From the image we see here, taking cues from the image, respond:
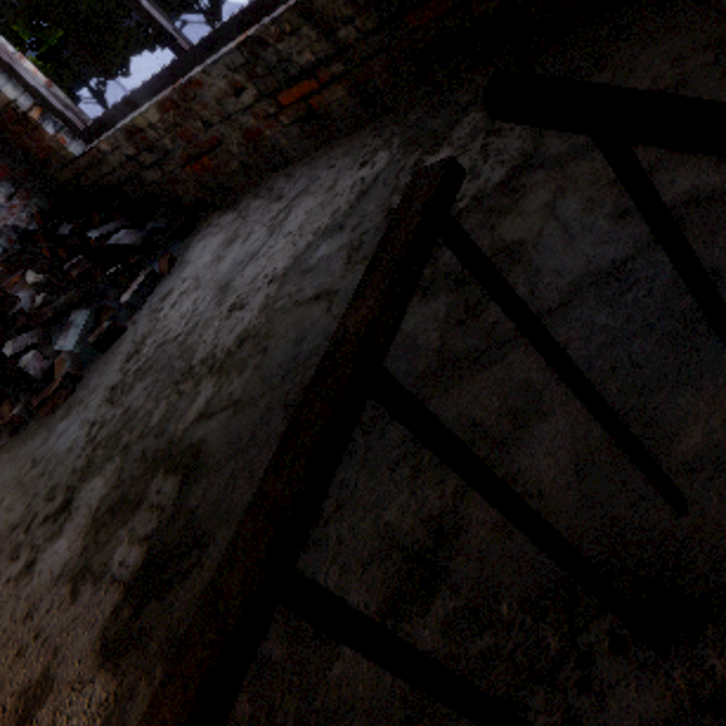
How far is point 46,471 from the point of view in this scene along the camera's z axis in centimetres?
385

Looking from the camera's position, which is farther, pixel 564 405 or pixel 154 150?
pixel 154 150

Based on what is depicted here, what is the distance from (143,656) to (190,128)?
325 cm

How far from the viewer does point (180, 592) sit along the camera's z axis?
7.74 ft

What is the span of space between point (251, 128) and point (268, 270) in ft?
4.01

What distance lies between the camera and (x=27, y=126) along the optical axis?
204 inches

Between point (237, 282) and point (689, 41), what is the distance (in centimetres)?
231

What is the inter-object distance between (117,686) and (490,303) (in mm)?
1509

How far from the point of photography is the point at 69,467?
3.68 metres

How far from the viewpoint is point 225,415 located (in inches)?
115

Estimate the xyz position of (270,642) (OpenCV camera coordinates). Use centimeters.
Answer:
(-21, 68, 193)

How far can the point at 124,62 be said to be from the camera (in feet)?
112

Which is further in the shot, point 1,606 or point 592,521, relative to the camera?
point 1,606

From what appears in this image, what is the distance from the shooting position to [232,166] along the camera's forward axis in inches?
187

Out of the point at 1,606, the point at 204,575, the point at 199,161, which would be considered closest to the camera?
the point at 204,575

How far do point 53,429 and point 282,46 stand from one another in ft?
7.55

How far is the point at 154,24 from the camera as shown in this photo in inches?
167

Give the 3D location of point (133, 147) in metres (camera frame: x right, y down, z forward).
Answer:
(-1.40, -1.37, 4.96)

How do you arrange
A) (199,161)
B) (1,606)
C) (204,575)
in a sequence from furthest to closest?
(199,161), (1,606), (204,575)

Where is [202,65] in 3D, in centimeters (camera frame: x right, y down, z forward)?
(-86, -166, 428)

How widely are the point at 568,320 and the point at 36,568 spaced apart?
93.1 inches

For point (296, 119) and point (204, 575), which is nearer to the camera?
point (204, 575)

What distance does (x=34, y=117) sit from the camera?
5101 millimetres
